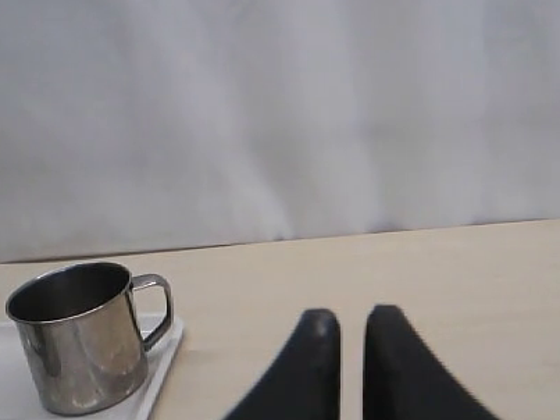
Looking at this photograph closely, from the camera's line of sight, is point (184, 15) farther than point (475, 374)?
Yes

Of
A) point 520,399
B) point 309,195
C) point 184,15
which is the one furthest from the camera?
point 309,195

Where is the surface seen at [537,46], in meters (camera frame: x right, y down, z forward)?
(0.238, -0.151, 0.620)

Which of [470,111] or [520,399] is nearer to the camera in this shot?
[520,399]

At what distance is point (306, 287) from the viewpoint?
62.3cm

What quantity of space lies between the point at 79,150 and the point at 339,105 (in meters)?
0.264

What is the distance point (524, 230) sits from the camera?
0.679 meters

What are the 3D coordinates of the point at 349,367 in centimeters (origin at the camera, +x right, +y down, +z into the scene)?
(5.1, 11.6, 50.1)

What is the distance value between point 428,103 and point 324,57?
11.0cm

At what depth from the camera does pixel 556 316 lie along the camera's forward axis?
0.528 m

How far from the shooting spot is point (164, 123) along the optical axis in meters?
0.681

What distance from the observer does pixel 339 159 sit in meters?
0.683

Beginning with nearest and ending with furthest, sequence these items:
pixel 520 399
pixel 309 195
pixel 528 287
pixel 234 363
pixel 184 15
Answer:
pixel 520 399, pixel 234 363, pixel 528 287, pixel 184 15, pixel 309 195

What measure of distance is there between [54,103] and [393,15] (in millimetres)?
335

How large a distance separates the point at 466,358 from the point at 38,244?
47.3cm

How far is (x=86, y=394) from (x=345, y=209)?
12.76 inches

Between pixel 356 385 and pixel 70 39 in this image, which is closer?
pixel 356 385

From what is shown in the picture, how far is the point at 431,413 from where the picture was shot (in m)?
0.080

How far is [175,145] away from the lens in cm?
69.0

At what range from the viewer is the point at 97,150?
700mm

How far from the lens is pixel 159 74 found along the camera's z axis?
2.169 feet

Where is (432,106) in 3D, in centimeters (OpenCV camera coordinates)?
(14.8, -10.0, 65.2)
